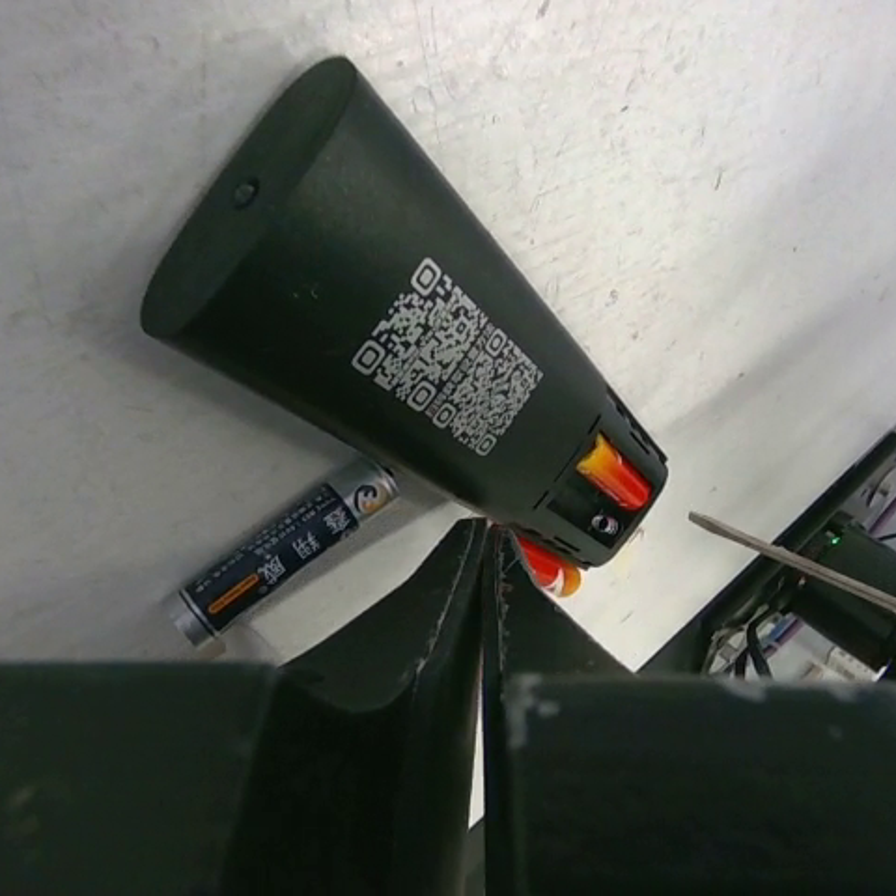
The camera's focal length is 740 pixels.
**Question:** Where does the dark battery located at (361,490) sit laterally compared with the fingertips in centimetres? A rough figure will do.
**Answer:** 2cm to the left

